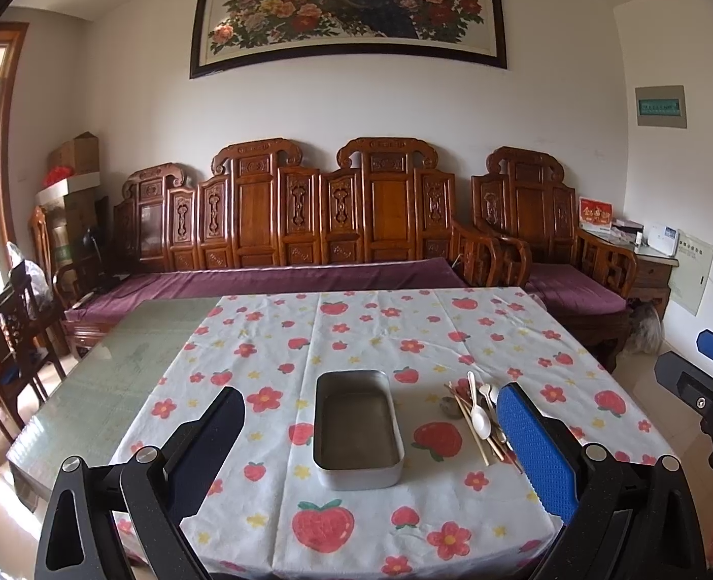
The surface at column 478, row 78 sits 135.4 centimetres from the camera.
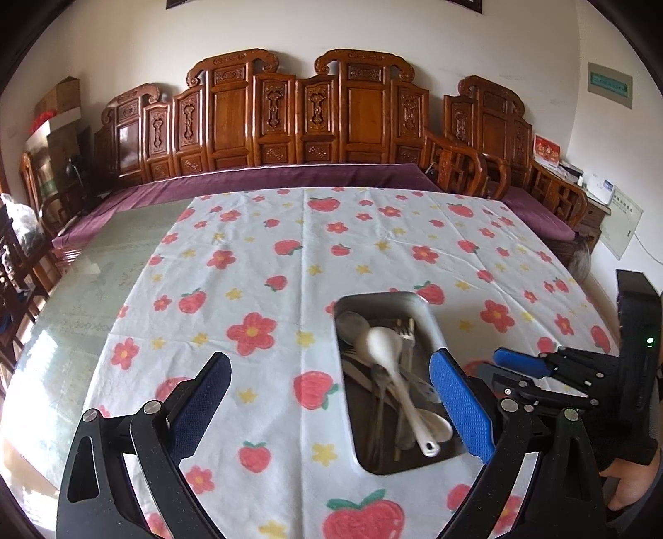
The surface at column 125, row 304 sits 35.2 centimetres from the camera.
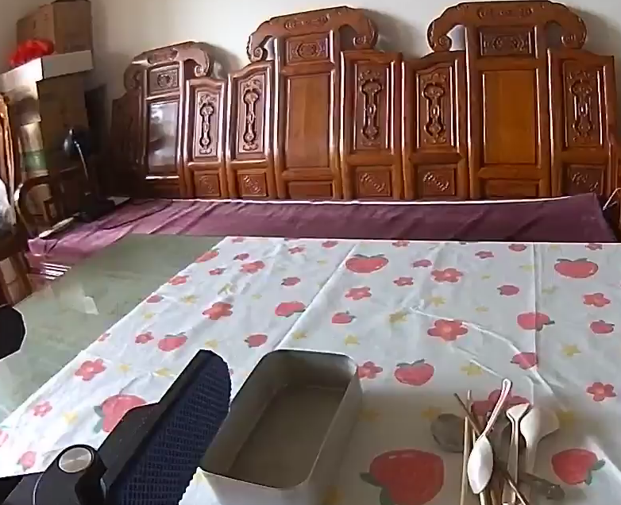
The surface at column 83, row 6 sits 206.2 centimetres from the camera.
